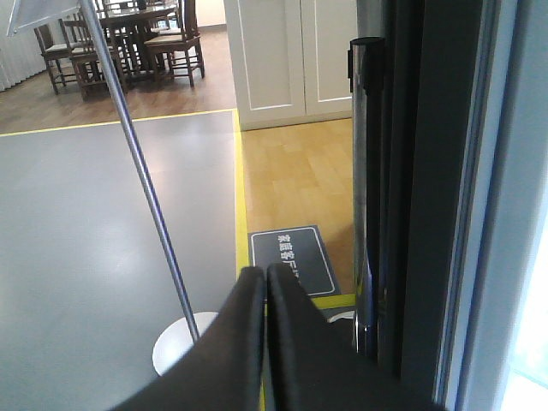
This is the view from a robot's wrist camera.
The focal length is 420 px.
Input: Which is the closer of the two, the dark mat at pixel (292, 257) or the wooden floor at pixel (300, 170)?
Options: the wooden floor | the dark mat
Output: the dark mat
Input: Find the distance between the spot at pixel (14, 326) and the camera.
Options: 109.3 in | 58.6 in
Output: 58.6 in
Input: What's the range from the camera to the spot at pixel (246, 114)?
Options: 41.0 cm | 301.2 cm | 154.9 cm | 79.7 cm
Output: 301.2 cm
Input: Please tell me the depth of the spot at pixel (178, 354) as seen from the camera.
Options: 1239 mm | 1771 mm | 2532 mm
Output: 1239 mm
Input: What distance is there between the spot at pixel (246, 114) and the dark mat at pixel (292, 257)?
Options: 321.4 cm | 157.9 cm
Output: 157.9 cm
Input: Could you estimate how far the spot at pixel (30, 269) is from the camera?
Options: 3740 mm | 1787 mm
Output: 1787 mm
